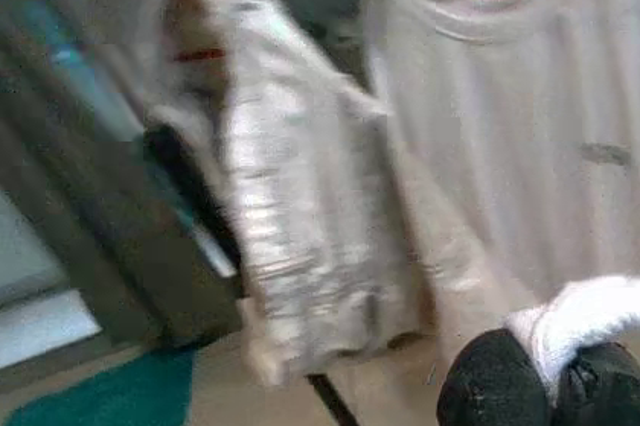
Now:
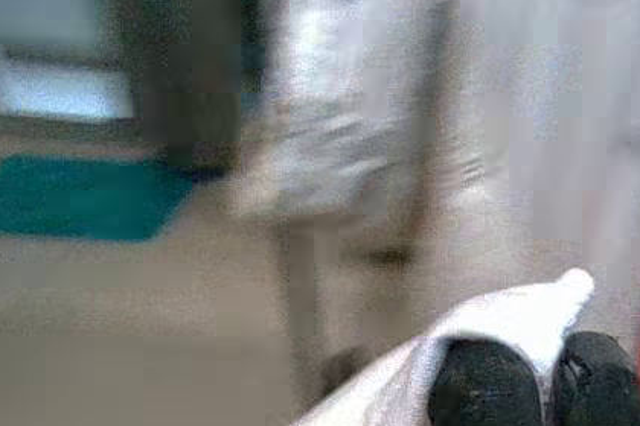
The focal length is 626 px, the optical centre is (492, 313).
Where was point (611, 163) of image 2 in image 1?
[579, 182]
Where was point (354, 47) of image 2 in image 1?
[307, 199]
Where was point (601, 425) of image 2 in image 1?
on the gripper
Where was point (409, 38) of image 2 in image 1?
[352, 168]
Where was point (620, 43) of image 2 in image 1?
[538, 74]
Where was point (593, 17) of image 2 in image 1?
[502, 62]
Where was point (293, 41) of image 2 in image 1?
[250, 220]
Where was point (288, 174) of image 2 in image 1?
[298, 330]
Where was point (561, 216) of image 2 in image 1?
[554, 247]
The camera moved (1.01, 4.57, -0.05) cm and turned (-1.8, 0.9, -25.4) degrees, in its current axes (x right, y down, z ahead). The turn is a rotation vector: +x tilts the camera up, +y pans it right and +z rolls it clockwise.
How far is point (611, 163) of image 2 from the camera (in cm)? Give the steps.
In image 1: (579, 182)
Lens distortion: small
With the camera's turn undone = (579, 182) rotated by (1.8, -0.9, 25.4) degrees = (622, 211)
Shift in y = 211 − 163 = 48 px
Pixels from centre = 211 − 313 = -102 px
Depth = (focal length × move down − pixels from centre × move ahead) / shift = (626 × 4.57 − (-102) × (-0.05)) / 48 = (2860.82 − 5.1) / 48 = 2855.72 / 48 = 59.5 cm
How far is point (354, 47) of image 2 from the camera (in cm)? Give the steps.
In image 1: (307, 199)
Lens distortion: small
With the camera's turn undone = (307, 199) rotated by (1.8, -0.9, 25.4) degrees = (367, 107)
Shift in y = 107 − 47 = 60 px
Pixels from centre = 107 − 313 = -206 px
Depth = (focal length × move down − pixels from centre × move ahead) / shift = (626 × 4.57 − (-206) × (-0.05)) / 60 = (2860.82 − 10.3) / 60 = 2850.52 / 60 = 47.5 cm
